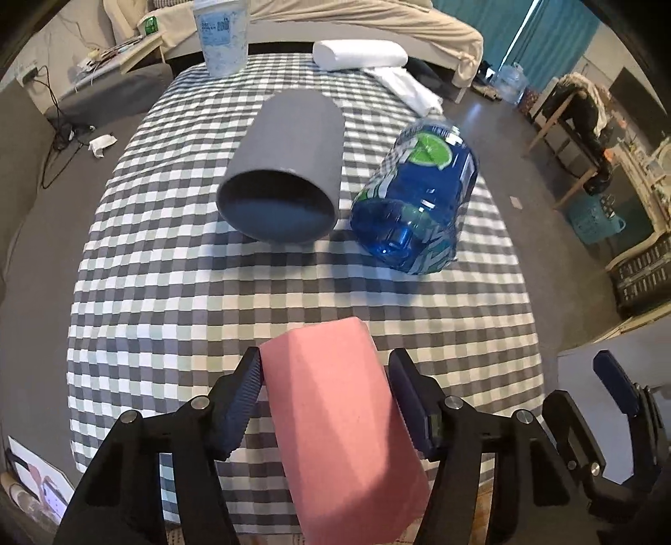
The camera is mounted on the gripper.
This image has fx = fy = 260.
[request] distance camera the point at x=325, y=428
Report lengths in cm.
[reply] It's 8.2 centimetres away.
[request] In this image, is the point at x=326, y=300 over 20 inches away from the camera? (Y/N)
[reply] N
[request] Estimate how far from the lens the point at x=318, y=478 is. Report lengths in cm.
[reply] 7.3 centimetres, roughly.
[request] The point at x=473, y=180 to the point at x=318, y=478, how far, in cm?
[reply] That's roughly 19.8 centimetres.
